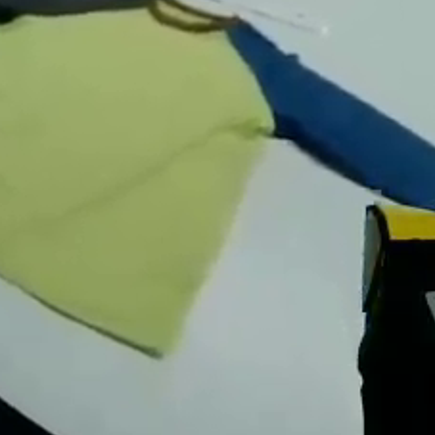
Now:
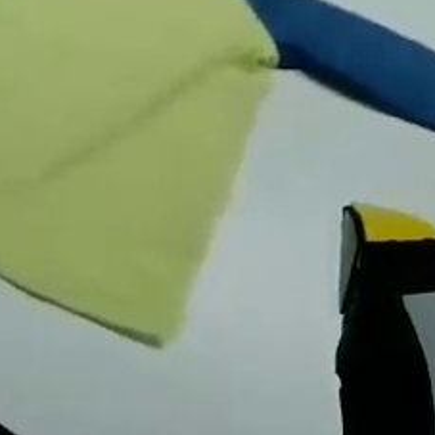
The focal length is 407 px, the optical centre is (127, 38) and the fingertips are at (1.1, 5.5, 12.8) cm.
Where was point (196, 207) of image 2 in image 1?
[194, 250]
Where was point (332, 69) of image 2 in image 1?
[321, 142]
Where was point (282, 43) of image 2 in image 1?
[279, 114]
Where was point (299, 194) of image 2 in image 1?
[283, 248]
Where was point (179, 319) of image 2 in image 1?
[177, 336]
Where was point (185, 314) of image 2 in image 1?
[182, 333]
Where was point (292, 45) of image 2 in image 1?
[288, 116]
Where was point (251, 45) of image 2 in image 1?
[252, 114]
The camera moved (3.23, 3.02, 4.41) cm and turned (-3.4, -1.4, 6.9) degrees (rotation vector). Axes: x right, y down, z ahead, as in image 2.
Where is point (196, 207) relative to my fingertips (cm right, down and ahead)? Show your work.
Match in image 1: (194, 250)
Lens distortion: too large to triangulate
Depth ≈ 22.4 cm
Right of the camera ≈ 4.1 cm
Down from the camera ≈ 10.1 cm
Offset = (right, down, depth) − fingertips = (4.1, 10.1, 22.4) − (1.1, 5.5, 12.8) = (3.0, 4.6, 9.6) cm
Would closing now pinch that exact spot? no
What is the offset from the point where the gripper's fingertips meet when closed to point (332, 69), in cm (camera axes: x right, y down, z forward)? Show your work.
Match in image 1: (321, 142)
Lens distortion: too large to triangulate
Depth ≈ 30.3 cm
Right of the camera ≈ 16.8 cm
Down from the camera ≈ 2.6 cm
Offset = (right, down, depth) − fingertips = (16.8, 2.6, 30.3) − (1.1, 5.5, 12.8) = (15.7, -2.9, 17.5) cm
Would closing now pinch that exact spot? no
